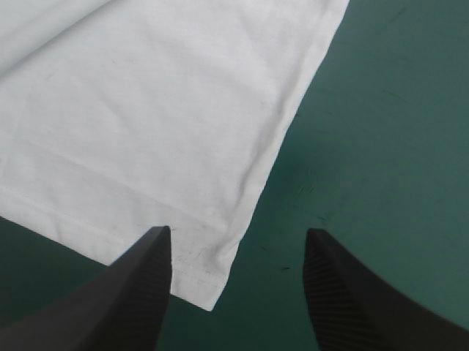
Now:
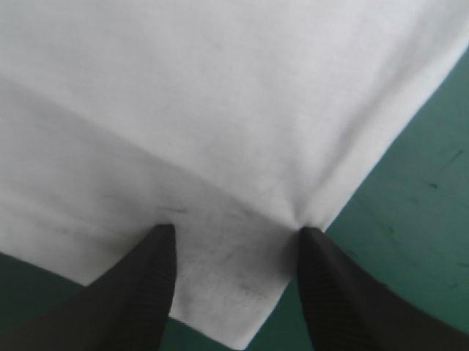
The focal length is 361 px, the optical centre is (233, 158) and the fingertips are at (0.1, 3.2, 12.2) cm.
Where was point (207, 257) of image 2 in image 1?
[187, 256]
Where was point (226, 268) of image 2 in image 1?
[198, 261]
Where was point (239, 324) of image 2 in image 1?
[206, 294]
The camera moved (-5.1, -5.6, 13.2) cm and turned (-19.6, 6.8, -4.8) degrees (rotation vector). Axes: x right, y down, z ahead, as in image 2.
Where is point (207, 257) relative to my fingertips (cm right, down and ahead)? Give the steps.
In image 1: (187, 256)
Lens distortion: small
With the camera's turn undone = (187, 256) rotated by (19.6, -6.8, 4.8) degrees = (141, 125)
Parallax in y = 125 - 257 = -132 px
Pixels from centre = 125 - 158 = -33 px
Depth = (focal length * move down - pixels from centre * move ahead) / parallax = (361 * (-5.6) - (-33) * 13.2) / (-132) = (-2021.6 - (-435.6)) / (-132) = -1586 / (-132) = 12.0 cm
Right of the camera = (x - centre x) * depth / focal length = (207 - 233) * 12.0 / 361 = -0.9 cm
Down from the camera = (y - centre y) * depth / focal length = (257 - 158) * 12.0 / 361 = 3.3 cm
Offset = (right, down, depth) - fingertips = (-0.9, 3.3, 12.0) - (0.1, 3.2, 12.2) = (-1.0, 0.1, -0.2) cm
Would the fingertips close on that exact spot? yes
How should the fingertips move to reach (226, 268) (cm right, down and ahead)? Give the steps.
In image 1: (198, 261)
Lens distortion: small
With the camera's turn undone = (198, 261) rotated by (19.6, -6.8, 4.8) degrees = (152, 131)
Parallax in y = 131 - 268 = -137 px
Pixels from centre = 131 - 158 = -27 px
Depth = (focal length * move down - pixels from centre * move ahead) / parallax = (361 * (-5.6) - (-27) * 13.2) / (-137) = (-2021.6 - (-356.4)) / (-137) = -1665.2 / (-137) = 12.2 cm
Right of the camera = (x - centre x) * depth / focal length = (226 - 233) * 12.2 / 361 = -0.2 cm
Down from the camera = (y - centre y) * depth / focal length = (268 - 158) * 12.2 / 361 = 3.7 cm
Offset = (right, down, depth) - fingertips = (-0.2, 3.7, 12.2) - (0.1, 3.2, 12.2) = (-0.3, 0.5, 0.0) cm
Would the fingertips close on that exact spot? yes
